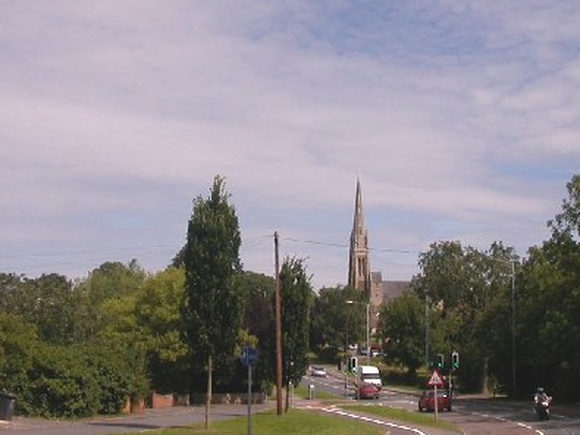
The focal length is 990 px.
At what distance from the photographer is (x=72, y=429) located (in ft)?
116

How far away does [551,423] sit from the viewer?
4312 cm

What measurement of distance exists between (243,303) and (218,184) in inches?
165

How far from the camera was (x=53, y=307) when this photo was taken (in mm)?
74316

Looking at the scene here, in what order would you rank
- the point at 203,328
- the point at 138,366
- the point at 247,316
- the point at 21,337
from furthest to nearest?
the point at 247,316 > the point at 138,366 > the point at 21,337 > the point at 203,328

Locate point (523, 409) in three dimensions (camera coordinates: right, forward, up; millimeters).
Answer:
(13883, 58787, -11398)

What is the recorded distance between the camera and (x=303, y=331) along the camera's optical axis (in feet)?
178

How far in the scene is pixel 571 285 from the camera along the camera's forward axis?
214 feet

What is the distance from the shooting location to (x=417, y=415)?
49034mm

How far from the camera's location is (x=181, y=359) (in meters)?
62.3

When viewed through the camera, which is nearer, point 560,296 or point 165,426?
point 165,426

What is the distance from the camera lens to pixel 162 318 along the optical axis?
6300 centimetres

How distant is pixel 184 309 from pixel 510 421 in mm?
20156

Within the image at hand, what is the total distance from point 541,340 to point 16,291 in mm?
40405

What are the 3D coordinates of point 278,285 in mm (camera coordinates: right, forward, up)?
(-512, 43200, -2977)

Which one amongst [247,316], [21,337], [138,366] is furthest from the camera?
[247,316]

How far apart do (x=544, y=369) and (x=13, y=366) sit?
45.7m

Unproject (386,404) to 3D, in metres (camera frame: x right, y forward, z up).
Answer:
(6.36, 64.92, -12.29)

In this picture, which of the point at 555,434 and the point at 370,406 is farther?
the point at 370,406

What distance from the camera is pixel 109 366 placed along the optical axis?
155 ft

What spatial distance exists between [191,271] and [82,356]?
47.8 feet

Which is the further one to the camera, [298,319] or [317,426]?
[298,319]

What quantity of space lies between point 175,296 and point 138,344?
504 cm
